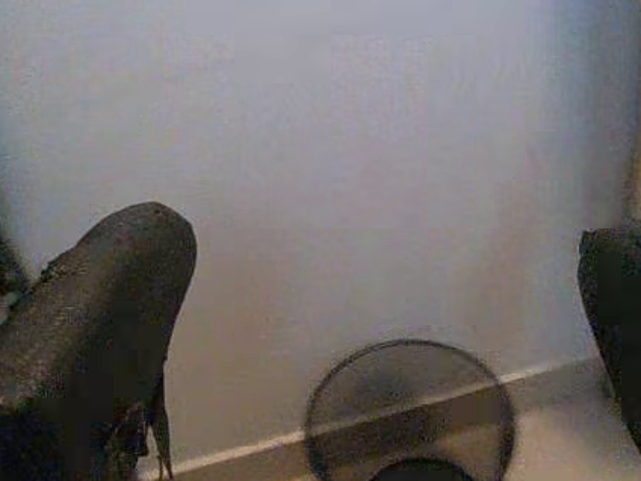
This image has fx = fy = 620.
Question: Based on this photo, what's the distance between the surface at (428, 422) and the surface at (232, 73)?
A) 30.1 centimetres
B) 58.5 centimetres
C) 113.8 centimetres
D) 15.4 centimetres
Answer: B)

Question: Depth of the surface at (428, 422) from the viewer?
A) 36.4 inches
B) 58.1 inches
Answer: A)

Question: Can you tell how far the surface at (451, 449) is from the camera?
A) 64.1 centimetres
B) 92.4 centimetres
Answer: B)

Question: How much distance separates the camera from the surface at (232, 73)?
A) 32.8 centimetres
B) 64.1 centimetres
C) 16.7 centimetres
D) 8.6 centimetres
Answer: B)

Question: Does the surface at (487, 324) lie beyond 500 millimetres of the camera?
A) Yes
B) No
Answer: A)

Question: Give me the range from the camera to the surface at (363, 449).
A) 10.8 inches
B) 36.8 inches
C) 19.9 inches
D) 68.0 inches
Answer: B)

